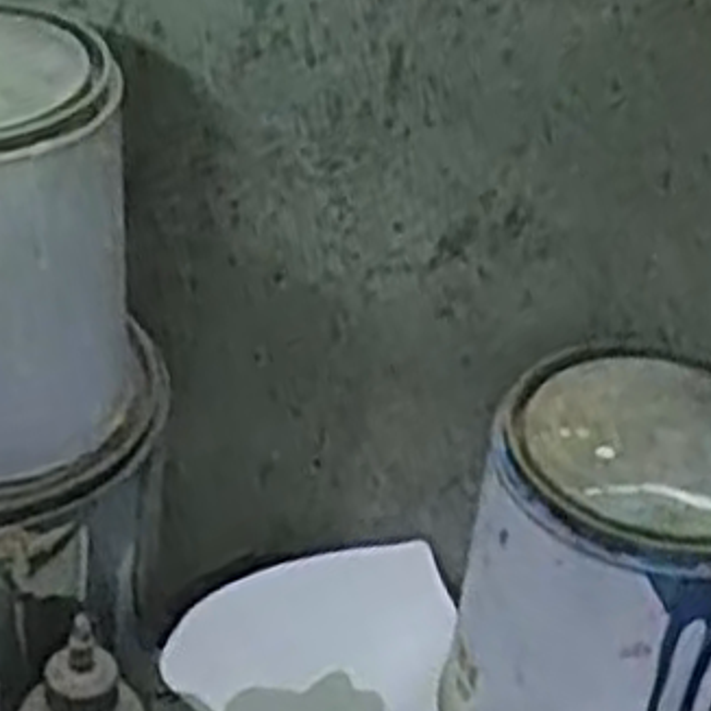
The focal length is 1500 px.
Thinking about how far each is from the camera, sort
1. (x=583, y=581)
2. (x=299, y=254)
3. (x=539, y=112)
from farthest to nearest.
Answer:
(x=299, y=254), (x=539, y=112), (x=583, y=581)

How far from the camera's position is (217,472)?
0.648m

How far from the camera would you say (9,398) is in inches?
20.22

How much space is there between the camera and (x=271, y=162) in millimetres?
566

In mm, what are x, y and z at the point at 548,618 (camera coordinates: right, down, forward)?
(61, 84, 476)

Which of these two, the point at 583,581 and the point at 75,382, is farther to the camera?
the point at 75,382

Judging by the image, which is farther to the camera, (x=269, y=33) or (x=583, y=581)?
(x=269, y=33)

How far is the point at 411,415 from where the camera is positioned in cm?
60.4

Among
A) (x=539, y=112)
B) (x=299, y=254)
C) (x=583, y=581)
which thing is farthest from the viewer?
(x=299, y=254)

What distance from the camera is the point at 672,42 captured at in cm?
48.6

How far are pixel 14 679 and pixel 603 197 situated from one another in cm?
28.1

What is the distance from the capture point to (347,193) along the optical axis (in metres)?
0.567

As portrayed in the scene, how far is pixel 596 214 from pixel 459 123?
57 mm

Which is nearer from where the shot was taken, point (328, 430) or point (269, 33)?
point (269, 33)

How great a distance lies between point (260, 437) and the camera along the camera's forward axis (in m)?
0.632

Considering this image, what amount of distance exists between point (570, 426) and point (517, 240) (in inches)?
3.28

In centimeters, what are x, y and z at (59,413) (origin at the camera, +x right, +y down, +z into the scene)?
(-10.5, 2.1, 53.0)

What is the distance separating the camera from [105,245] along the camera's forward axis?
0.512 metres

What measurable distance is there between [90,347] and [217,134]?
9.7cm

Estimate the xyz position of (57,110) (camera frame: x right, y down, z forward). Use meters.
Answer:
(-0.094, -0.078, 0.474)

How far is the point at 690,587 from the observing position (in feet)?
1.489

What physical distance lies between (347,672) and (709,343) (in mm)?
212

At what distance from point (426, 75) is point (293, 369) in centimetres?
14.4
